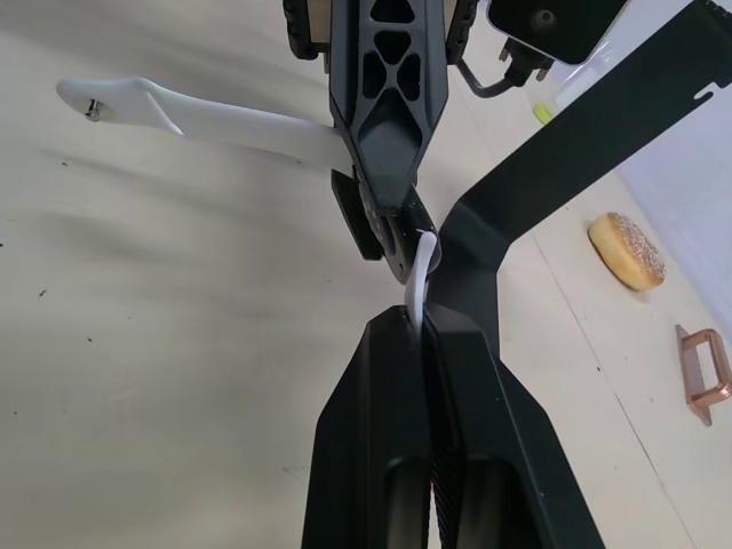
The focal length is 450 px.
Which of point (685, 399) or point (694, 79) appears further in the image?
point (685, 399)

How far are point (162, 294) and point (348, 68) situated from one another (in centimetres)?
11.6

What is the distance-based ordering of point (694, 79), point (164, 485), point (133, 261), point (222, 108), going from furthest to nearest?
point (694, 79), point (133, 261), point (164, 485), point (222, 108)

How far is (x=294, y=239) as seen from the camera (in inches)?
8.94

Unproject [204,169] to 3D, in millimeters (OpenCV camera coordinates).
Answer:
(-79, -50, 217)

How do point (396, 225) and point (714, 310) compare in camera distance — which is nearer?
point (396, 225)

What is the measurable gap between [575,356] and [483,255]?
0.109 m

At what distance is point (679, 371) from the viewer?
1.476ft

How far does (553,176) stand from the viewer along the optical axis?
0.283 metres

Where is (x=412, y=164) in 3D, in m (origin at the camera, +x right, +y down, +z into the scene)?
(0.011, -0.026, 0.107)

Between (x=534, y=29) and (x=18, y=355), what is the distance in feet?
0.682

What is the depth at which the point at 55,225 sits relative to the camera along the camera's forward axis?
164mm

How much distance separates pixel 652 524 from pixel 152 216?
343 mm

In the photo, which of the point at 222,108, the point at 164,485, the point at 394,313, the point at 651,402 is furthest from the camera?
the point at 651,402

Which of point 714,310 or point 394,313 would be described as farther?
point 714,310

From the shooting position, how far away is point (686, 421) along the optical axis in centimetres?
39.6

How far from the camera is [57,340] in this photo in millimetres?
146

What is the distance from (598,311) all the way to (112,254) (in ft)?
1.286

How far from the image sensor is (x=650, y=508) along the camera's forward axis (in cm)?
29.2

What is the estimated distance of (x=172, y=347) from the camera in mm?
166

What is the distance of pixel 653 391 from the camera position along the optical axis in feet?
1.273

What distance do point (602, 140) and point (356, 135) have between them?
21.1cm

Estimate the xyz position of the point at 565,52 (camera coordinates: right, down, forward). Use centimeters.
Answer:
(7.5, -8.3, 16.7)
